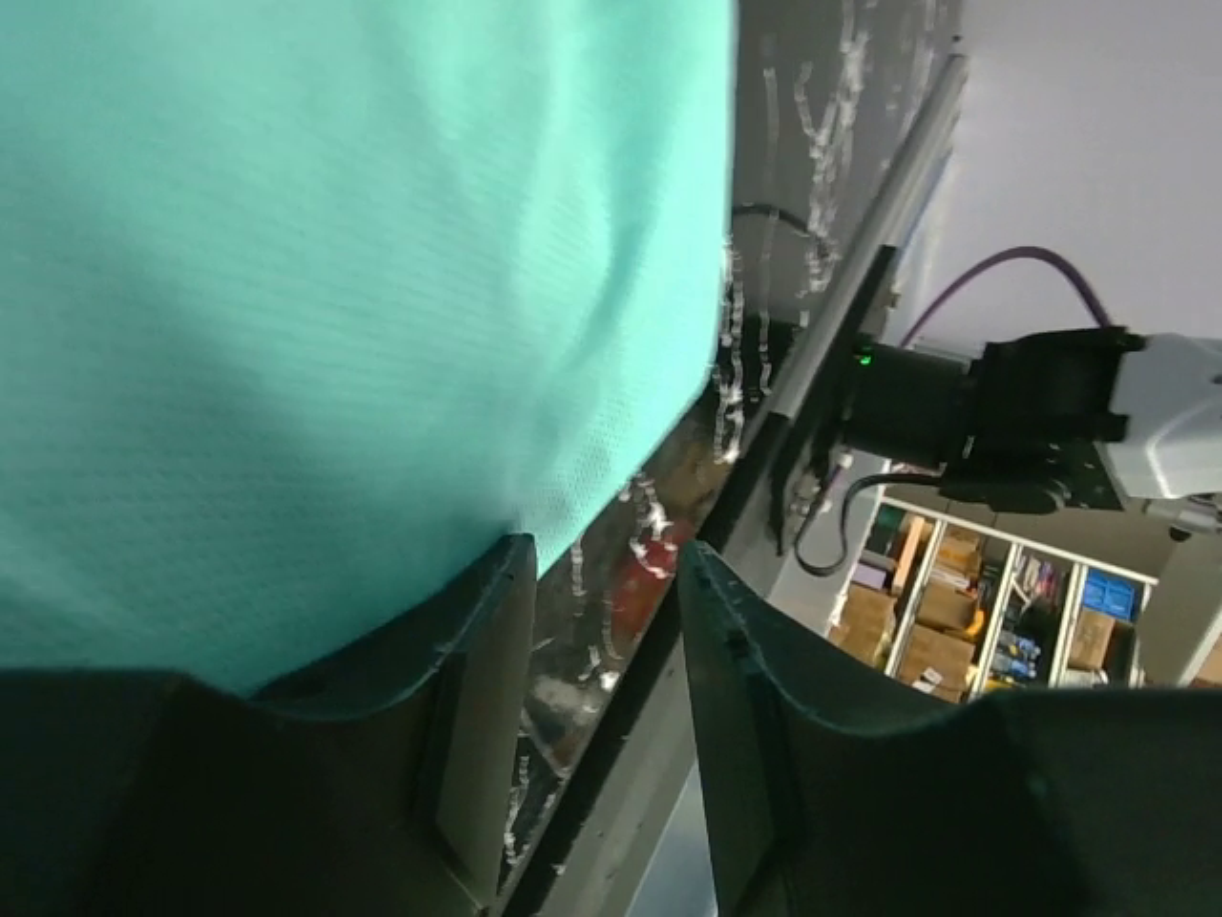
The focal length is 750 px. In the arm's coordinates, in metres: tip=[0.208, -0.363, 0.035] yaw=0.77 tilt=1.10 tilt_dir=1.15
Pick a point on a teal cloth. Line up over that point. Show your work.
Teal cloth: pixel (363, 268)
Where the gripper would land: (513, 530)
Offset right in the image ≈ -0.029 m
Offset up in the image ≈ 0.063 m
Image right, in the arm's axes = (cos(yaw), sin(yaw)) = (cos(0.77), sin(0.77)) = (0.718, 0.696)
Image up, in the arm's axes = (-sin(yaw), cos(yaw)) = (-0.696, 0.718)
Move = offset right × image right + offset up × image up = -0.029 × (0.718, 0.696) + 0.063 × (-0.696, 0.718) = (-0.065, 0.025) m
Target = tip + move = (0.208, -0.363) + (-0.065, 0.025) = (0.143, -0.338) m
Length of the move = √((-0.065)² + 0.025²) = 0.070 m
Lined up to begin with (within 0.02 m)? 0.070 ≥ 0.02, so no
